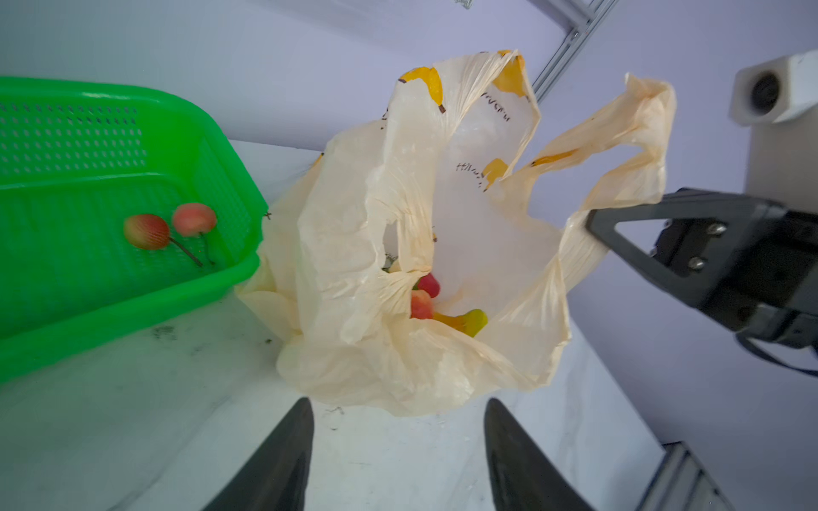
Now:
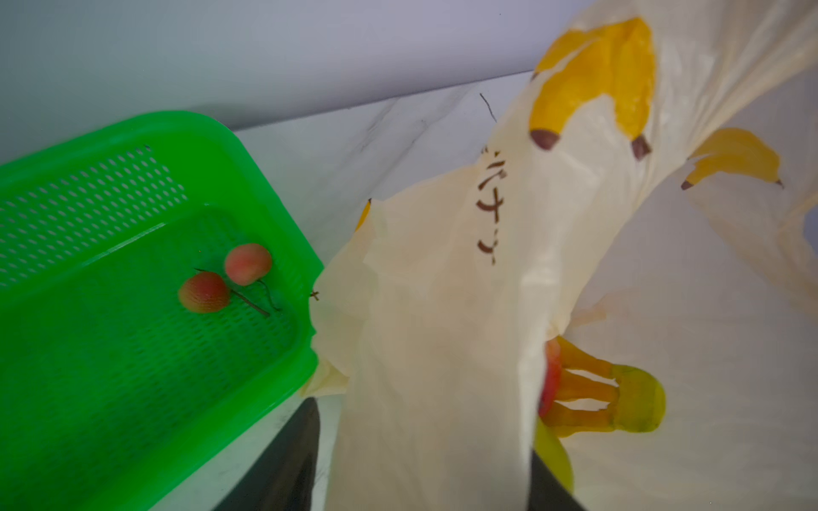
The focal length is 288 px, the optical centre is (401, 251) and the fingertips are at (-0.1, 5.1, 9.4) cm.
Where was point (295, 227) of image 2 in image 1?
[251, 181]
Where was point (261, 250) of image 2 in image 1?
[208, 209]
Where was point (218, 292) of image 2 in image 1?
[163, 231]
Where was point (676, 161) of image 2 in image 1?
[456, 121]
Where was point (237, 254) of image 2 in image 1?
[185, 207]
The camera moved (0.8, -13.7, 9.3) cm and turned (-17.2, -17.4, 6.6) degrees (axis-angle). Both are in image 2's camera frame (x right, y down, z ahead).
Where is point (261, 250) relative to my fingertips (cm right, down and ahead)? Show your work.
Same point in image 1: (208, 209)
Lens distortion: small
With the camera's turn undone = (208, 209) rotated by (17.2, 17.4, -6.6) degrees = (299, 144)
Parallax in y = 144 - 250 = -106 px
Pixels from centre = 144 - 251 = -107 px
Depth = (focal length × move down - pixels from centre × move ahead) / parallax = (288 × (-13.7) - (-107) × 9.3) / (-106) = (-3945.6 - (-995.1)) / (-106) = -2950.5 / (-106) = 27.8 cm
Right of the camera = (x - centre x) × depth / focal length = (261 - 401) × 27.8 / 288 = -13.5 cm
Down from the camera = (y - centre y) × depth / focal length = (250 - 251) × 27.8 / 288 = -0.1 cm
From the fingertips = (right, down, depth) - fingertips = (-13.5, -0.1, 27.8) - (-0.1, 5.1, 9.4) = (-13.4, -5.2, 18.4) cm
Is that point where the fingertips would close? no
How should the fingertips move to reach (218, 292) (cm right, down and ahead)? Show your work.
Same point in image 1: (163, 231)
Lens distortion: small
With the camera's turn undone = (163, 231) rotated by (17.2, 17.4, -6.6) degrees = (271, 171)
Parallax in y = 171 - 292 = -121 px
Pixels from centre = 171 - 251 = -80 px
Depth = (focal length × move down - pixels from centre × move ahead) / parallax = (288 × (-13.7) - (-80) × 9.3) / (-121) = (-3945.6 - (-744)) / (-121) = -3201.6 / (-121) = 26.5 cm
Right of the camera ≈ -16.8 cm
Down from the camera ≈ 3.5 cm
From the fingertips = (right, down, depth) - fingertips = (-16.8, 3.5, 26.5) - (-0.1, 5.1, 9.4) = (-16.7, -1.6, 17.1) cm
Is that point where the fingertips would close? no
